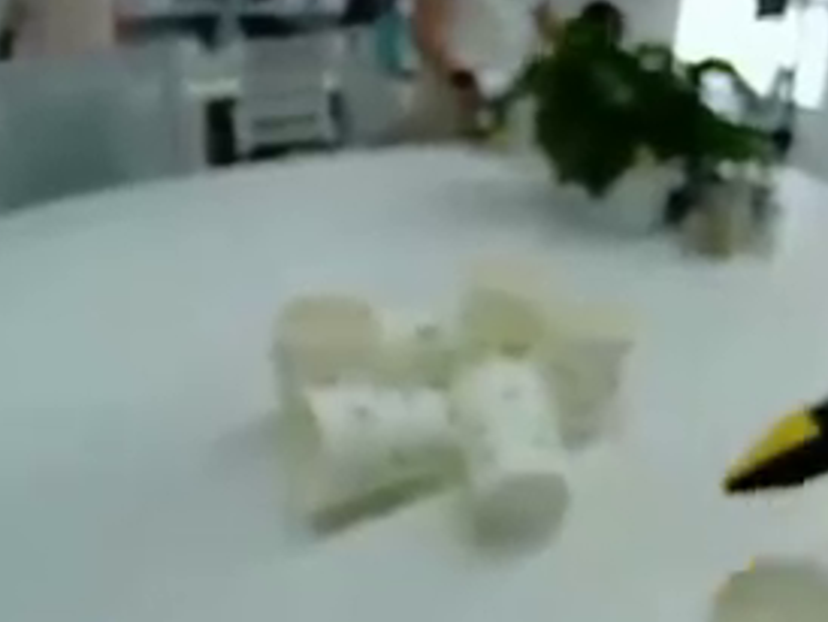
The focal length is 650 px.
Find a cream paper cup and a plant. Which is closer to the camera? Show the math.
Cream paper cup: at (500, 403), depth ~ 35.8 cm
Plant: at (614, 107), depth ~ 76.4 cm
Compare the depths: 35.8 < 76.4
Closer: cream paper cup
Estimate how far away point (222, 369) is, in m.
0.48
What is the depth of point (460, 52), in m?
1.50
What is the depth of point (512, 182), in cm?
112.9
